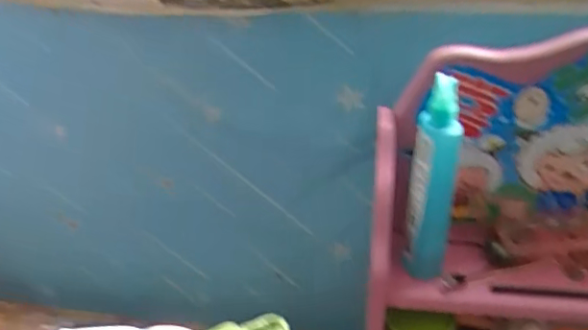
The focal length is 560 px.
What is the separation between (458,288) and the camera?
55.0 cm

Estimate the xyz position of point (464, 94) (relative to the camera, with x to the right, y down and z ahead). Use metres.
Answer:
(0.166, -0.069, 0.546)

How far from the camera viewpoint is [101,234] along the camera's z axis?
2.797 ft

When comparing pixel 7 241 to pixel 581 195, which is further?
pixel 7 241

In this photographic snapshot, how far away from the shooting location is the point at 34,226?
86.2 cm

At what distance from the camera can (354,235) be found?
0.751m

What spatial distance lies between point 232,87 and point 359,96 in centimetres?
18.7

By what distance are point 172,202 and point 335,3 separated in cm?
36.5

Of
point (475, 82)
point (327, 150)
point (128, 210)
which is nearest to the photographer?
point (475, 82)

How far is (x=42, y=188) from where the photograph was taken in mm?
819

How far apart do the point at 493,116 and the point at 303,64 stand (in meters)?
0.249

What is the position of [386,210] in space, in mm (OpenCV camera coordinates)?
(92, 45, 554)

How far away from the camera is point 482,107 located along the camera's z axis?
1.786ft

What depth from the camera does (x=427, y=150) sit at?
493 millimetres

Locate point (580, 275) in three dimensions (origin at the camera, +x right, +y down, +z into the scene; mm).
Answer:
(290, 112, 565)

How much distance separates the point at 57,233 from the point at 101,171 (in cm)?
15.1

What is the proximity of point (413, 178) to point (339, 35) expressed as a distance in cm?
19.9

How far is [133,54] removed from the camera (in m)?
0.675

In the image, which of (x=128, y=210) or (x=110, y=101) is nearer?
(x=110, y=101)

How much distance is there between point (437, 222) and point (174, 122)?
0.365 meters

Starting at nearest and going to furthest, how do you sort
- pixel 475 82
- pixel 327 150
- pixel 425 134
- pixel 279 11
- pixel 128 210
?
pixel 425 134, pixel 475 82, pixel 279 11, pixel 327 150, pixel 128 210

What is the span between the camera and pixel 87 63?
69.7 cm

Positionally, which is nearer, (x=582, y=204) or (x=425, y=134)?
(x=425, y=134)
